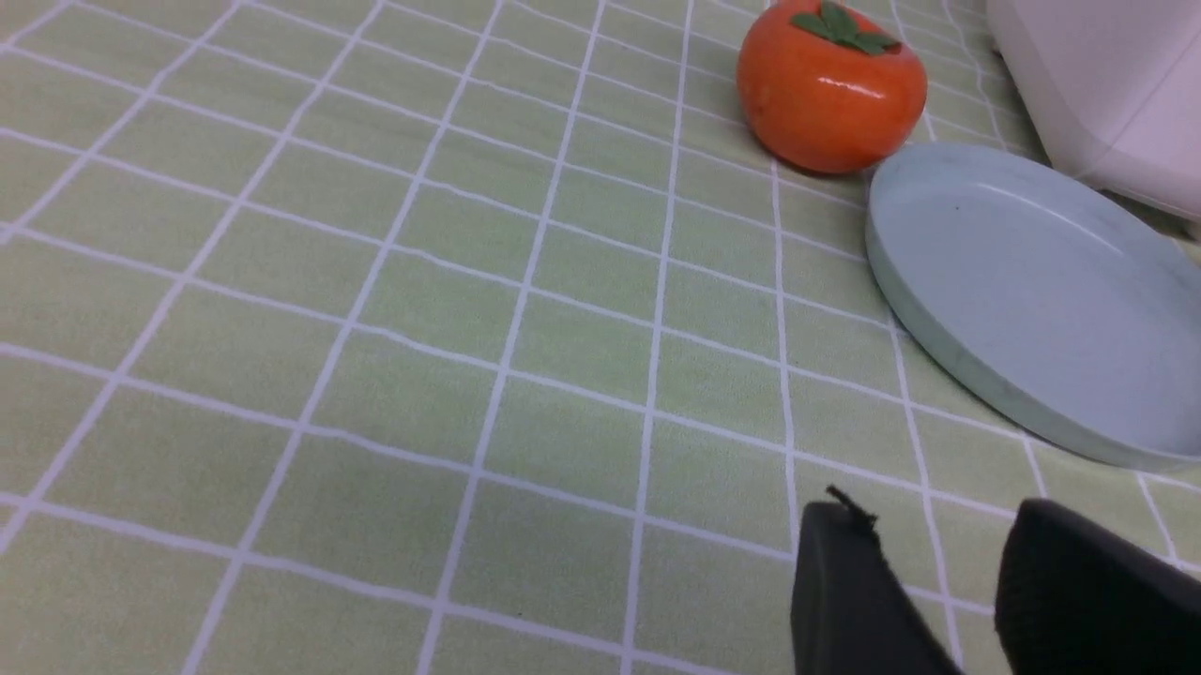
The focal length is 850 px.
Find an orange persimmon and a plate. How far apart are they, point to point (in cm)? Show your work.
Orange persimmon: pixel (831, 81), depth ~ 35.4 cm
Plate: pixel (1044, 293), depth ~ 37.8 cm
Gap in the image plane ~ 13.3 cm
Depth gap = 37.8 - 35.4 = 2.4 cm
Total distance = sqrt(gap in the image plane**2 + depth gap**2) = sqrt(13.3**2 + 2.4**2) = 13.5 cm
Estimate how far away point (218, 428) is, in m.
0.22
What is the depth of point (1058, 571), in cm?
10.0
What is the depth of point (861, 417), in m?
0.30
